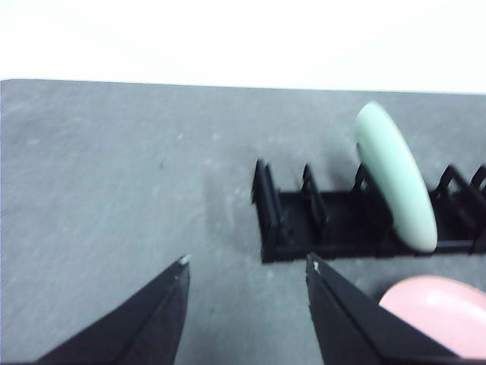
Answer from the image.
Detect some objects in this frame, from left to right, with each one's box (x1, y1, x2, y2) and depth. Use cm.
- black dish rack: [252, 160, 486, 262], 49.6 cm
- light green plate: [355, 102, 437, 252], 37.9 cm
- pink plate: [380, 276, 486, 359], 41.1 cm

